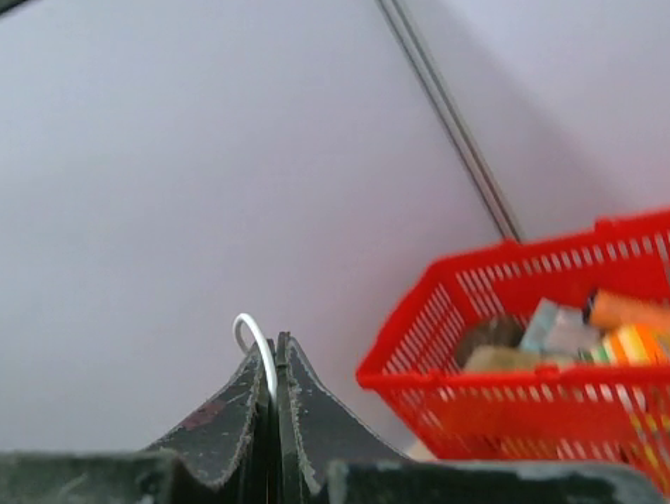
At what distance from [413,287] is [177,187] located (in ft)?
1.404

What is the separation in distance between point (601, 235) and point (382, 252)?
351 mm

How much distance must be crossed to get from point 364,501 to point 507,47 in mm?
935

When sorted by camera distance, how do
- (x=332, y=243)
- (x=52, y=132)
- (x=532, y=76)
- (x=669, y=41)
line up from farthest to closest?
(x=332, y=243) > (x=532, y=76) > (x=52, y=132) > (x=669, y=41)

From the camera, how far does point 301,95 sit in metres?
0.927

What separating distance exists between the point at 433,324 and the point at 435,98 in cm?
40.7

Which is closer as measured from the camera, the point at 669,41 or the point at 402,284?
the point at 669,41

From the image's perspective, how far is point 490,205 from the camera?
1.098 meters

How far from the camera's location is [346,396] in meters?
0.994

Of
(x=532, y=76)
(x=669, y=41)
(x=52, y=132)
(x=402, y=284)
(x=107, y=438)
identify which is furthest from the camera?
(x=402, y=284)

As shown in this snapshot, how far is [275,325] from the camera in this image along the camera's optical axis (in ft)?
3.044

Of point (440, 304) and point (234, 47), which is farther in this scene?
point (440, 304)

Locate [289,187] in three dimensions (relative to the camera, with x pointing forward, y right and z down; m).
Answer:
(0.926, -0.076, -0.108)

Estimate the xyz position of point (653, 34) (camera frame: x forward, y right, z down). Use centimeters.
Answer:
(69.6, 38.0, -25.9)

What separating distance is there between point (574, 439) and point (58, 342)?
711 mm

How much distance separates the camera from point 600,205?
0.920m

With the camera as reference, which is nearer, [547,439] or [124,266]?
[547,439]

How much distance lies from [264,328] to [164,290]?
0.589 feet

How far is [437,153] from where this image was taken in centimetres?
105.0

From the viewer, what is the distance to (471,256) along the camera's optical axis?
0.963 meters

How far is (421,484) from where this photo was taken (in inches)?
1.30

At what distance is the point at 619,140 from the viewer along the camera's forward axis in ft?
2.685

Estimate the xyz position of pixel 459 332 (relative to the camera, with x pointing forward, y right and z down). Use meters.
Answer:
(1.003, 0.220, 0.144)
